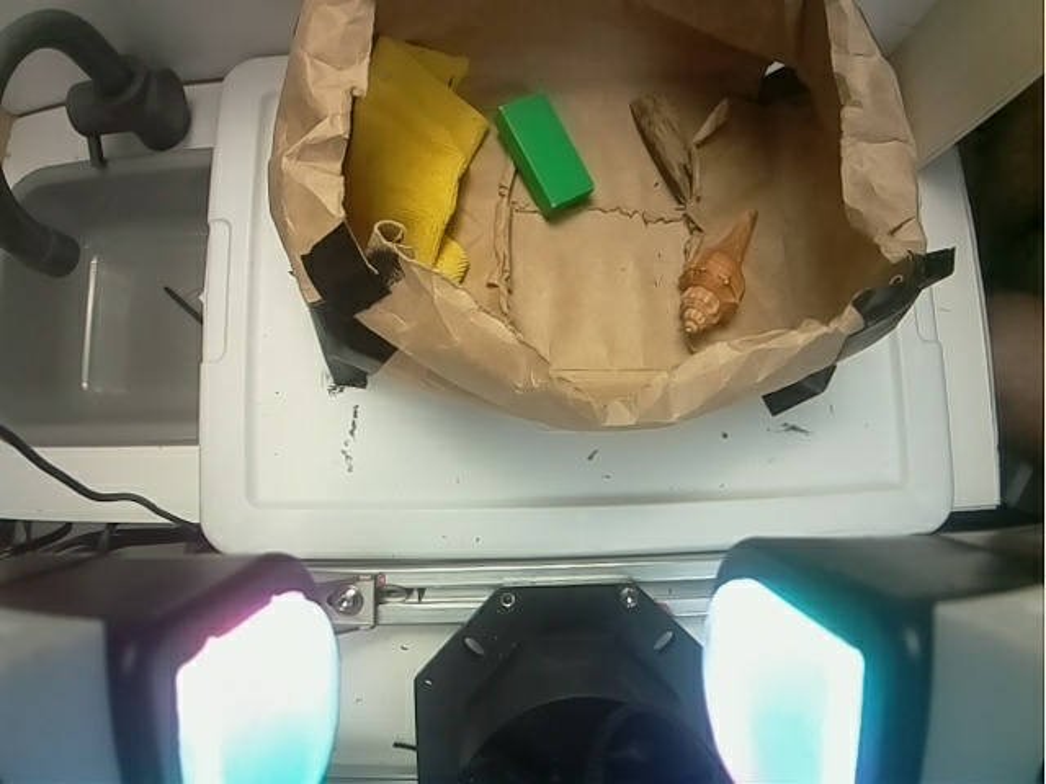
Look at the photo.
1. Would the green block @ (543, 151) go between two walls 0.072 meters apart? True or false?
True.
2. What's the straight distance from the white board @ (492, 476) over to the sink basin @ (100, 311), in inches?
13
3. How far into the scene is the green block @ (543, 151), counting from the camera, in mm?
278
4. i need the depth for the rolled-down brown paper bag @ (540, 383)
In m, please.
0.16
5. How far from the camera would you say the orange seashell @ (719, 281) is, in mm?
266
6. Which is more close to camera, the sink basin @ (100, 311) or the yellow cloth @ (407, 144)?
yellow cloth
